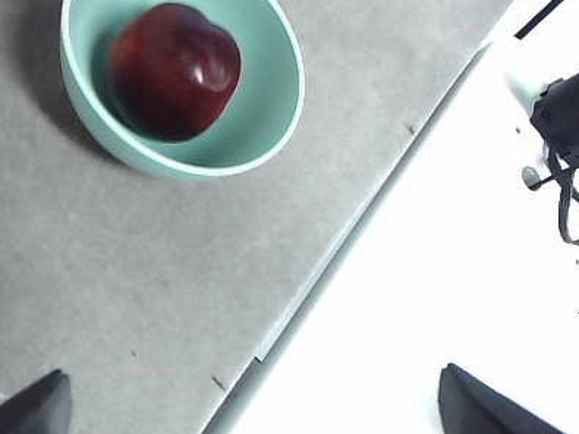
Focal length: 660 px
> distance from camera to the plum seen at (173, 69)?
297 mm
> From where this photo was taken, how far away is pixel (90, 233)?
314 mm
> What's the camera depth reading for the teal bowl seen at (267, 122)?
341 mm
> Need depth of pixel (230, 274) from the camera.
348 mm
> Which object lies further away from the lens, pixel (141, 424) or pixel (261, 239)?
Pixel (261, 239)
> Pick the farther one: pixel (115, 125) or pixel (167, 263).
Pixel (167, 263)
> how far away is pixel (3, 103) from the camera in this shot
309 mm
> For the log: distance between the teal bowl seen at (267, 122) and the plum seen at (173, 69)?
62 mm
